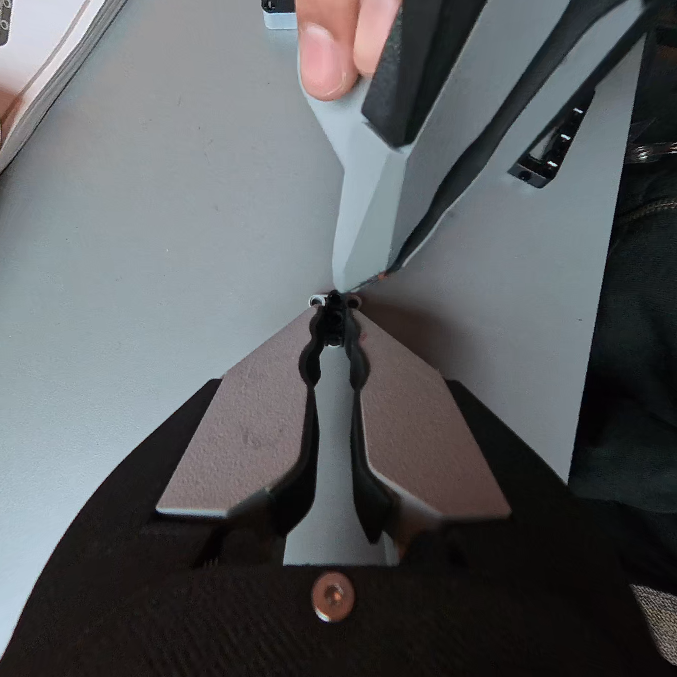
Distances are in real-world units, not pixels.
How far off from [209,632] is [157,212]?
0.169m

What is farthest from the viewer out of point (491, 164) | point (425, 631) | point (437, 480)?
point (491, 164)

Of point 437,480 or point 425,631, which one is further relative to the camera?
point 437,480

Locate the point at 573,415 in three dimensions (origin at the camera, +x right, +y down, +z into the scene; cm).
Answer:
(10.8, 3.5, 16.4)

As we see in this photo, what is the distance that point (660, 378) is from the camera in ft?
0.569

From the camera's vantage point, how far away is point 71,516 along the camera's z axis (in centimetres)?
14.7

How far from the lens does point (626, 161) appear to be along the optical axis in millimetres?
206

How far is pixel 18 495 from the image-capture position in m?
0.147

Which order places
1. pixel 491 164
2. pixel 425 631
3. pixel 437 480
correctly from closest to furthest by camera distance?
pixel 425 631, pixel 437 480, pixel 491 164

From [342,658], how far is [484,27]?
0.096 m

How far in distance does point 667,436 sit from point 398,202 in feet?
0.481

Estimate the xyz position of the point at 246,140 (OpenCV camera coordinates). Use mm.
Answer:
(-44, -94, 174)

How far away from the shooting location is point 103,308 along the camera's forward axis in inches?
6.28

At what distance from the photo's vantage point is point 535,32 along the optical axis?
2.78 inches

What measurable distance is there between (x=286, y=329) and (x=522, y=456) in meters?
0.075

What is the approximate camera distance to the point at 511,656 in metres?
0.044

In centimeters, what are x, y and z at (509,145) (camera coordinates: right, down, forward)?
(4.7, -5.3, 10.0)

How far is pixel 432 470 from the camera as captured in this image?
2.81 inches

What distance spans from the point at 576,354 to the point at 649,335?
4.1cm

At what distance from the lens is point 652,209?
174 mm

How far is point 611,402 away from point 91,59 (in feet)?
0.957
